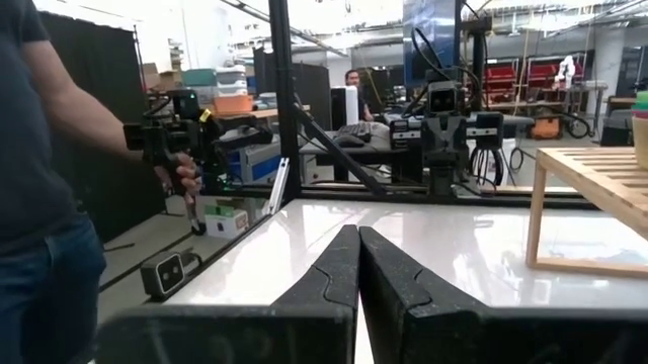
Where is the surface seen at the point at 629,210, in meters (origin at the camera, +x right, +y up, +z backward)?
(0.207, -0.019, -0.221)

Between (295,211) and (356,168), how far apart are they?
0.188m

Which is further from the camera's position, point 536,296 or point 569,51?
point 569,51

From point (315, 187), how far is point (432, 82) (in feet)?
1.396

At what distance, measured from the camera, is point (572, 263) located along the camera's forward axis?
47.5 cm

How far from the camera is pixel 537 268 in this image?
48.1 centimetres

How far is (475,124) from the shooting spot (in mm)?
568

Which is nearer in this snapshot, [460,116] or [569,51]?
[460,116]

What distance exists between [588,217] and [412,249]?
386mm

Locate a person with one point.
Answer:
(41, 172)

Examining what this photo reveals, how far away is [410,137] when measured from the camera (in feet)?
1.973

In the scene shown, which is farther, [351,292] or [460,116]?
[460,116]

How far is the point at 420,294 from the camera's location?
2.43 inches

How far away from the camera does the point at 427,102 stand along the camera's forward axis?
60.0 cm

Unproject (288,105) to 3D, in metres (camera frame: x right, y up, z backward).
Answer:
(-0.096, 0.188, -0.788)

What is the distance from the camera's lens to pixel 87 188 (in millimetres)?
2172

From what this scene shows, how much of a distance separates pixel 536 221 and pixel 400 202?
369 millimetres

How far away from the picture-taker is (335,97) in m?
2.246
